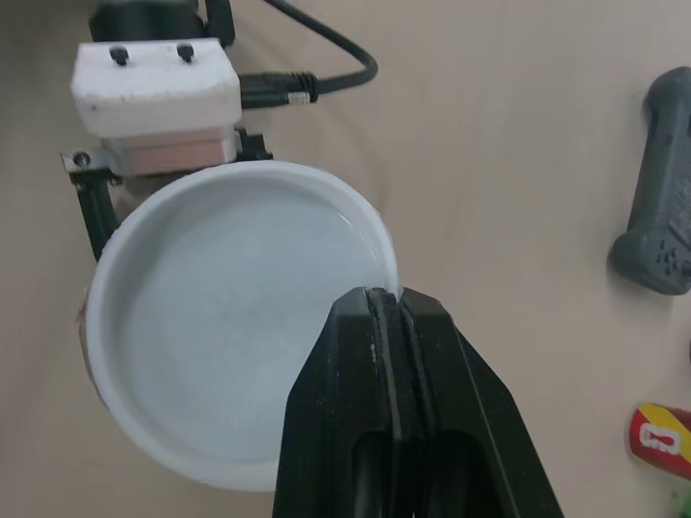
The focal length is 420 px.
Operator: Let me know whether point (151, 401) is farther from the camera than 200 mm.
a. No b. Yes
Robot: a
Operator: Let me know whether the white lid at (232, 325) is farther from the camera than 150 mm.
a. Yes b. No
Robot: b
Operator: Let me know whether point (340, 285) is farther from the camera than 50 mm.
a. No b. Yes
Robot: b
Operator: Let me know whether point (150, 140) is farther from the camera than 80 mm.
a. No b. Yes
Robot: b
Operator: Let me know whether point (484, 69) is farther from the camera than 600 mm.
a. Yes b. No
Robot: b
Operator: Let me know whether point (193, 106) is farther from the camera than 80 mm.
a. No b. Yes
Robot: b
